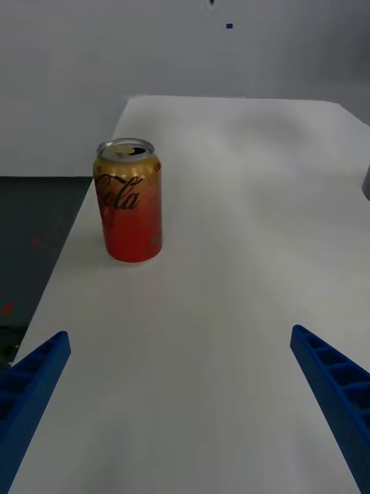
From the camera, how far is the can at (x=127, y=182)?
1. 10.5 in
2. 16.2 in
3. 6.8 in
1
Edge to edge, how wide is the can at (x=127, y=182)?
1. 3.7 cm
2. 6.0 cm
2
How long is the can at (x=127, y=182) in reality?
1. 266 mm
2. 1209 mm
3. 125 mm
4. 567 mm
3
